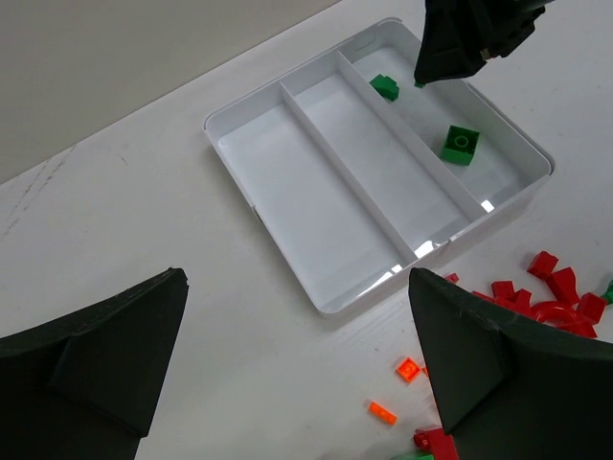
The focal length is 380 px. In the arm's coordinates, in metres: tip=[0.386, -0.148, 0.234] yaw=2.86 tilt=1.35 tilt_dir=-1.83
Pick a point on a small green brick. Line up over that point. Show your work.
Small green brick: at (461, 144)
Spot straight below the gripper: (330, 358)
Offset right in the picture ≈ 0.149 m
Offset up in the picture ≈ 0.212 m
Picture right, in the arm's axes = (cos(yaw), sin(yaw)) = (cos(2.86), sin(2.86)) = (-0.961, 0.278)
Picture up, in the arm's axes = (-sin(yaw), cos(yaw)) = (-0.278, -0.961)
Move = offset right · picture right + offset up · picture up = 0.149 · (-0.961, 0.278) + 0.212 · (-0.278, -0.961) = (-0.202, -0.162) m
New position = tip + move = (0.386, -0.148) + (-0.202, -0.162) = (0.184, -0.310) m
Distance to move = √((-0.202)² + (-0.162)²) = 0.259 m
Lined up already (within 0.02 m)? 0.259 ≥ 0.02, so no
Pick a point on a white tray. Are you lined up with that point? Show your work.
White tray: at (335, 165)
Spot straight below the gripper: (330, 358)
Offset right in the picture ≈ 0.014 m
Offset up in the picture ≈ 0.203 m
Picture right, in the arm's axes = (cos(yaw), sin(yaw)) = (cos(2.86), sin(2.86)) = (-0.961, 0.278)
Picture up, in the arm's axes = (-sin(yaw), cos(yaw)) = (-0.278, -0.961)
Move = offset right · picture right + offset up · picture up = 0.014 · (-0.961, 0.278) + 0.203 · (-0.278, -0.961) = (-0.070, -0.191) m
New position = tip + move = (0.386, -0.148) + (-0.070, -0.191) = (0.316, -0.339) m
Distance to move = √((-0.070)² + (-0.191)²) = 0.203 m
Lined up (within 0.02 m)? 0.203 ≥ 0.02, so no
